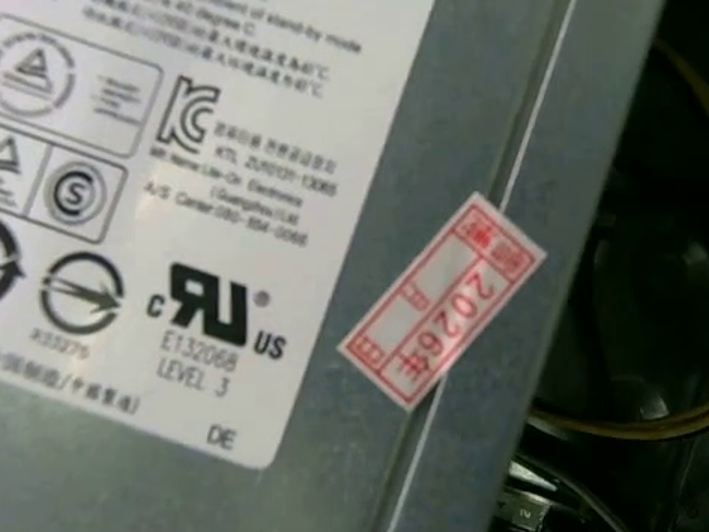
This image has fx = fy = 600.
the grey power supply at (x=122, y=523) distance to camera = 42 mm
3D dist the surface at (x=278, y=277) to the label at (x=152, y=116) = 15 mm
the surface at (x=278, y=277) observed depth = 43 mm
farther from lens, the surface at (x=558, y=505) or the label at (x=152, y=116) = the surface at (x=558, y=505)
the surface at (x=555, y=377) distance from viewpoint = 193 mm
